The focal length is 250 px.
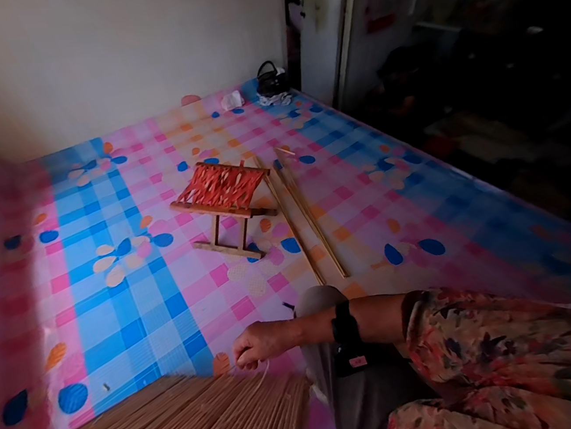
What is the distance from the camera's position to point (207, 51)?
1.486 m

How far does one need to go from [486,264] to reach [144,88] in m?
1.847

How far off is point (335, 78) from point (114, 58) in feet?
5.369

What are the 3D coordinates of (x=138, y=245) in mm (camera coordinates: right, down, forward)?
(-610, 127, 1043)

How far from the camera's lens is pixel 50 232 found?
109.0 centimetres

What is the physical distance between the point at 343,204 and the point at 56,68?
1.514 metres

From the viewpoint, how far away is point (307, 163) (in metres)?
1.260

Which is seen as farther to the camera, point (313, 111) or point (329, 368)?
point (313, 111)

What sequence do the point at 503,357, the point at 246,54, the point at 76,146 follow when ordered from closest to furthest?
1. the point at 503,357
2. the point at 76,146
3. the point at 246,54

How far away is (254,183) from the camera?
0.862 m

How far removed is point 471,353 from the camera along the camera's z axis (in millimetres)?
240

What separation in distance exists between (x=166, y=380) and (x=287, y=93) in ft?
5.345

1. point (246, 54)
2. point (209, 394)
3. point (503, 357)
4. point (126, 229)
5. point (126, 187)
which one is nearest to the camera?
point (503, 357)

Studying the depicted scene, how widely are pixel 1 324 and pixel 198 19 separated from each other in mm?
1586

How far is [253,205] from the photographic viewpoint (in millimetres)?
1123

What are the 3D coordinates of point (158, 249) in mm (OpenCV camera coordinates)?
(-515, 140, 1017)

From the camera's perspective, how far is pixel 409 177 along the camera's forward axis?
3.673 feet

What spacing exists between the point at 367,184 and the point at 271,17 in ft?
3.846

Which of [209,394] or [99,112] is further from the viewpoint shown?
[99,112]

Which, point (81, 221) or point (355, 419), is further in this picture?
point (81, 221)

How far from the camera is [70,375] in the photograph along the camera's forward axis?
0.751 metres

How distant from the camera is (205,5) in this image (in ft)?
4.418

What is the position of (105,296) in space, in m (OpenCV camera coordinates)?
(-0.643, 0.292, 0.898)
